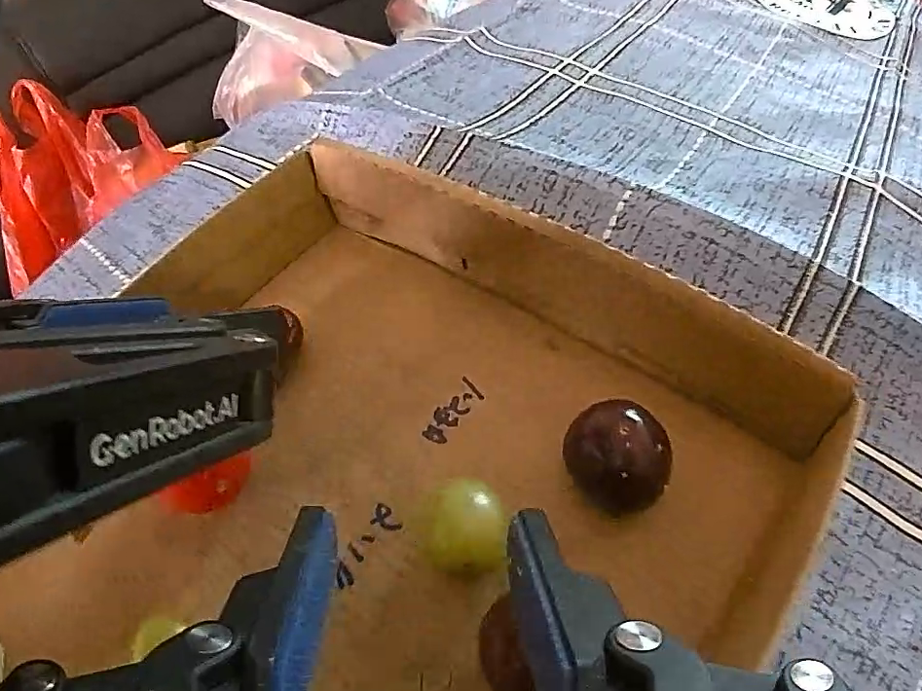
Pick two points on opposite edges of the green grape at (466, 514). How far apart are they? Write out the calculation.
Real size ~ 2.5 cm
Opposite edges: (460, 576), (470, 478)
Size in pixels = sqrt((470 - 460)**2 + (576 - 478)**2) = 99 px
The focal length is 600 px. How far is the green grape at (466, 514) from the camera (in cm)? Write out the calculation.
Depth = focal length * real size / size in pixels = 600 * 2.5 / 99 = 15.2 cm
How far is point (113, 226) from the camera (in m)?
0.267
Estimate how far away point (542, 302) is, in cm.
18.5
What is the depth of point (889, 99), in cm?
23.1
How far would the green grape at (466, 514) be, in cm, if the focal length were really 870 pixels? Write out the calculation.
Depth = focal length * real size / size in pixels = 870 * 2.5 / 99 = 22.0 cm
